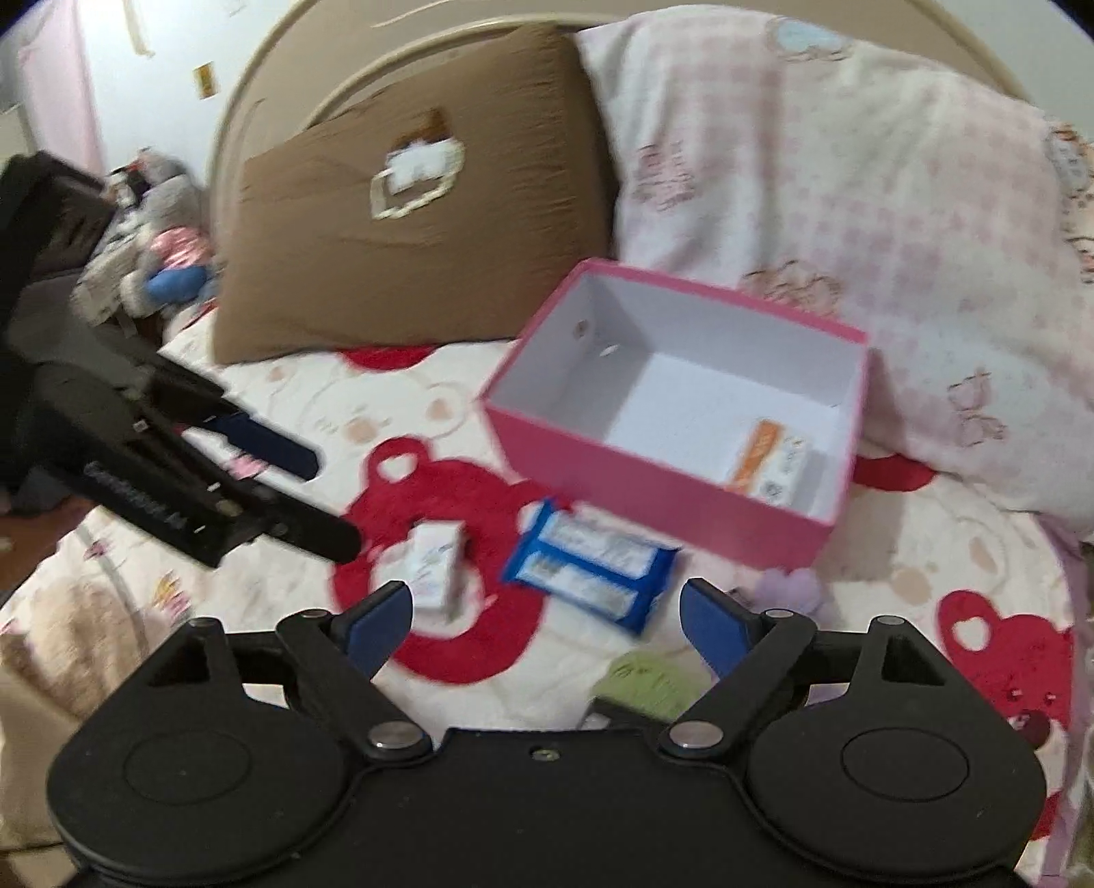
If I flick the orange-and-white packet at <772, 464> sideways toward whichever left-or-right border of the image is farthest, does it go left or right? Left
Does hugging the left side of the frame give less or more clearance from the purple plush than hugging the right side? More
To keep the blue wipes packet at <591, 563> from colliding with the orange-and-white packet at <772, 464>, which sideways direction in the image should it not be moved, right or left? Right
